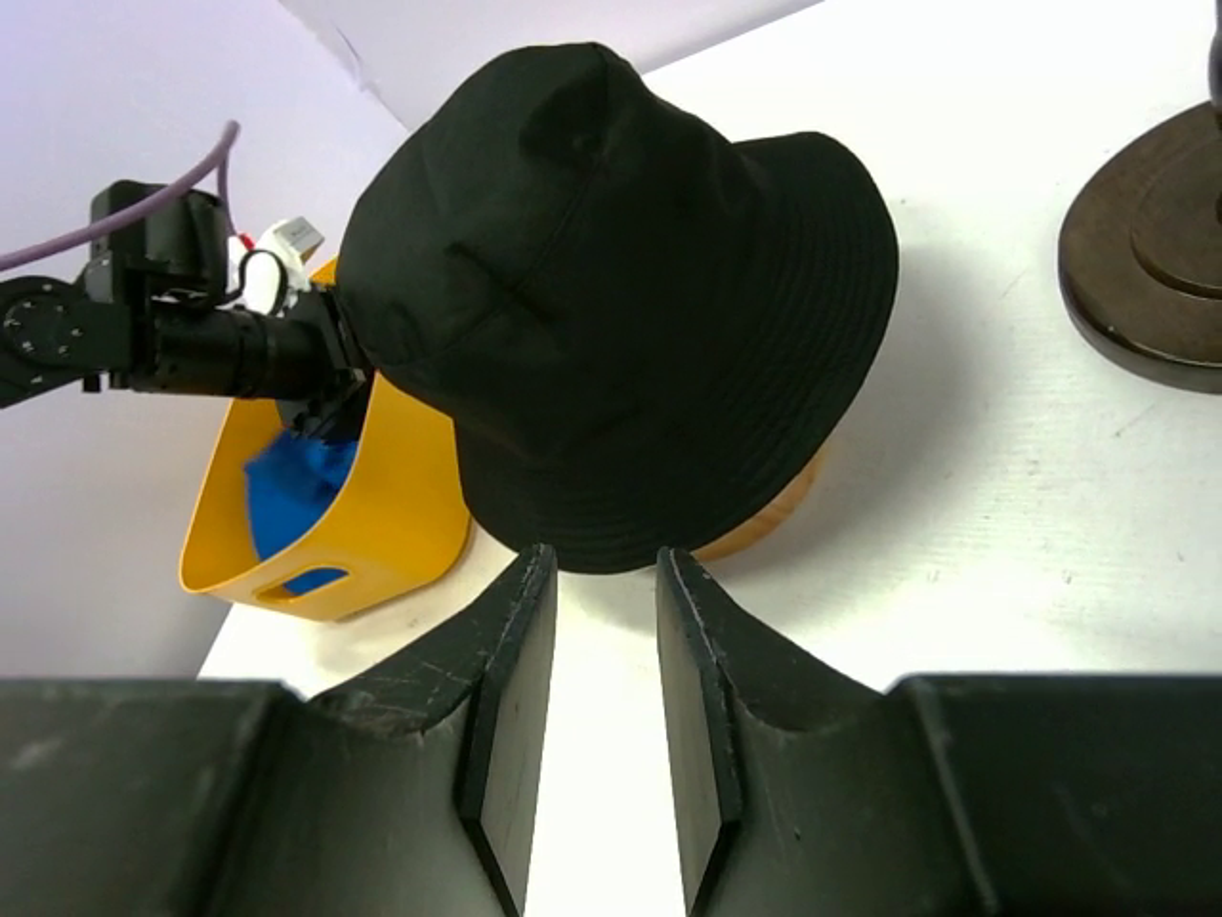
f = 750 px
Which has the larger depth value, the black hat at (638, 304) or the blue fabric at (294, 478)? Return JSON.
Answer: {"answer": "blue fabric"}
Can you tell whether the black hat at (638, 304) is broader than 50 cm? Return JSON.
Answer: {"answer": false}
